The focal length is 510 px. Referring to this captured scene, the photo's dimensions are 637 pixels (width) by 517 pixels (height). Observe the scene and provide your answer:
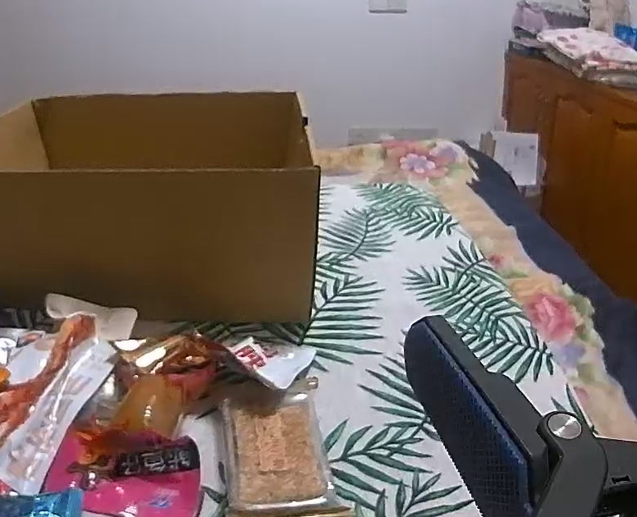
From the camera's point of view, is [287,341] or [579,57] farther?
[579,57]

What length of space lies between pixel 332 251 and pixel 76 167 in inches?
12.05

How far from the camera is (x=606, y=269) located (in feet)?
5.12

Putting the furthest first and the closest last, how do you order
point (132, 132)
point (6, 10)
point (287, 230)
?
1. point (6, 10)
2. point (132, 132)
3. point (287, 230)

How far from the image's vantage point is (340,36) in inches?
80.03

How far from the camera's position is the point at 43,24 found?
181.4cm

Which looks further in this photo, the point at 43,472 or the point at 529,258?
the point at 529,258

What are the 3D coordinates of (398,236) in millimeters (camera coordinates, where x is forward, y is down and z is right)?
(505, -20, 81)

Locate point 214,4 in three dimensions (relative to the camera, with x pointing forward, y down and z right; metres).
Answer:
(1.893, -1.061, -0.406)

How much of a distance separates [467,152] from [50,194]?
137.4 centimetres

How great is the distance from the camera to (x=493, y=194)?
50.03 inches

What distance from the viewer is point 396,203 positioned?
571 millimetres

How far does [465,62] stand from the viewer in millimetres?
2152

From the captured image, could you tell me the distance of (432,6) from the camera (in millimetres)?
2005

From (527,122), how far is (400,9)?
29.42 inches

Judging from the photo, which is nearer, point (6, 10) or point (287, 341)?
point (287, 341)

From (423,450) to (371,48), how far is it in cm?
207.2

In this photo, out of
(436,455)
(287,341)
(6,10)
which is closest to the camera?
(436,455)

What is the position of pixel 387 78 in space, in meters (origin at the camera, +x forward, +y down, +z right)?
(2.154, -0.784, 0.330)

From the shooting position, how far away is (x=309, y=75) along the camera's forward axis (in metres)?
2.11

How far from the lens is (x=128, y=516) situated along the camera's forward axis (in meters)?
0.22

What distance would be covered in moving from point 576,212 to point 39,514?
1.92 m

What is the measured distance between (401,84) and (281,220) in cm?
203.6
